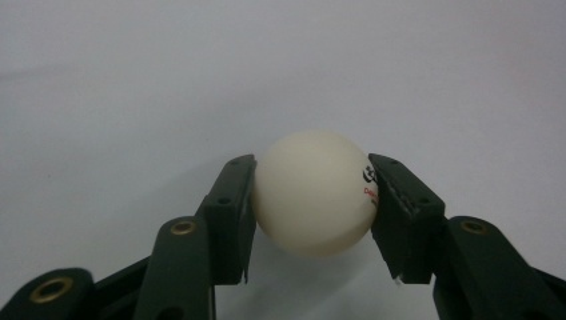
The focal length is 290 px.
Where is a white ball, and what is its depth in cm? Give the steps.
Location: (313, 195)
Endpoints: (252, 193), (377, 193)
Size in pixels = 377 − 252 = 125 px
True size ≈ 3.2 cm
Depth = focal length × true size / size in pixels = 290 × 3.2 / 125 = 7.4 cm
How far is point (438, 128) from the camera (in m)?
0.17
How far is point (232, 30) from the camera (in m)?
0.19
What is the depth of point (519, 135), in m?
0.18
